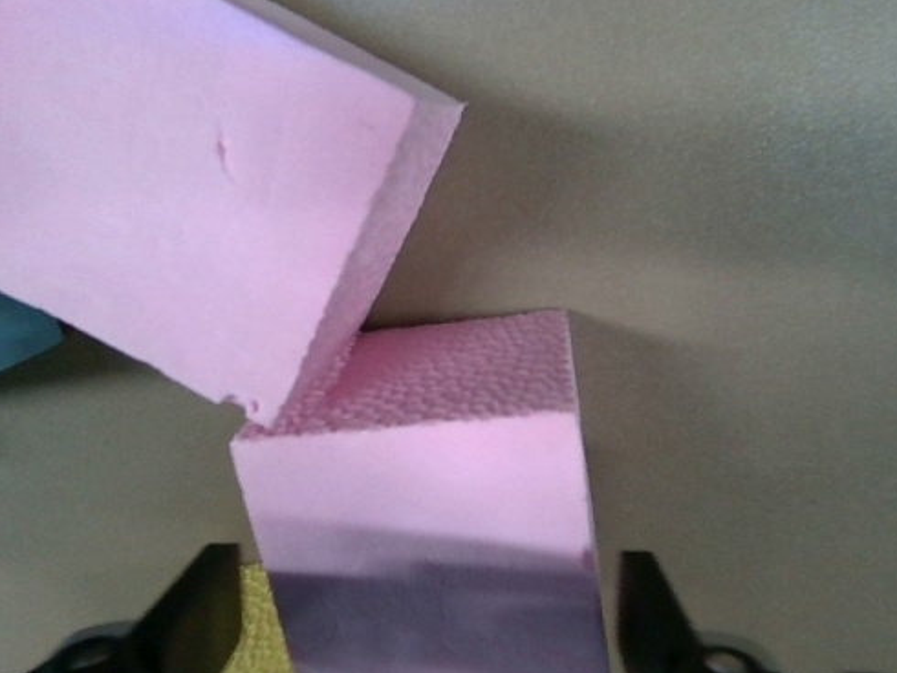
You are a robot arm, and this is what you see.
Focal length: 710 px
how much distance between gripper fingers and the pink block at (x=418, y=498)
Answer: Distance is 5.4 centimeters.
